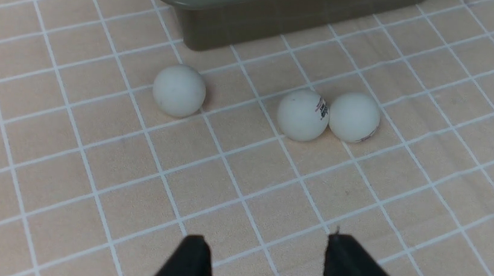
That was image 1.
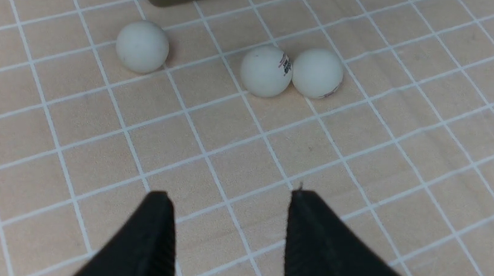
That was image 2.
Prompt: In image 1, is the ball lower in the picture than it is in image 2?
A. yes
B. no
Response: A

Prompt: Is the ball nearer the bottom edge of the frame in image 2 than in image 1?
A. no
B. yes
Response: A

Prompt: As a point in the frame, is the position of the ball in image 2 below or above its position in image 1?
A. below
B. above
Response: B

